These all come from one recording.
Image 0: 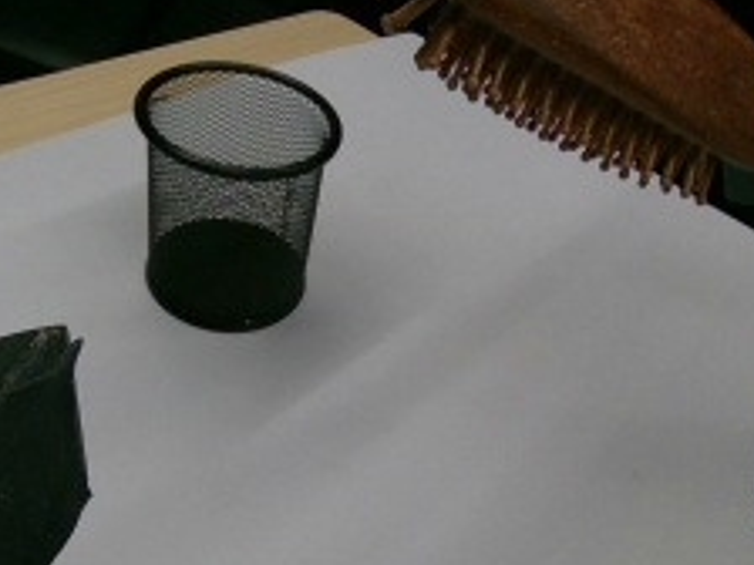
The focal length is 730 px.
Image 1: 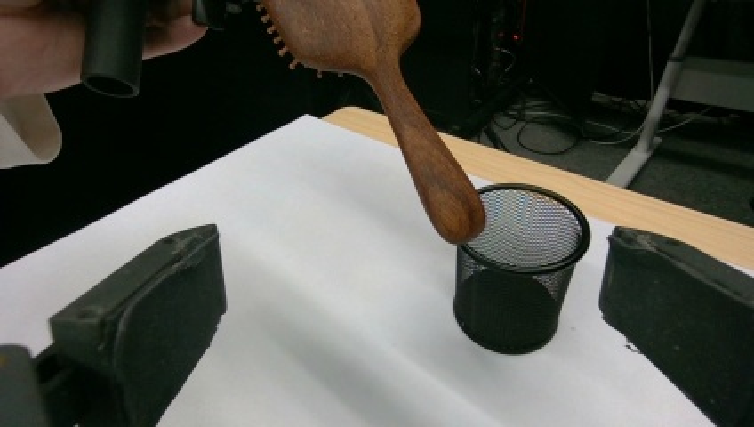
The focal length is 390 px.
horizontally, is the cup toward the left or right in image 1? right
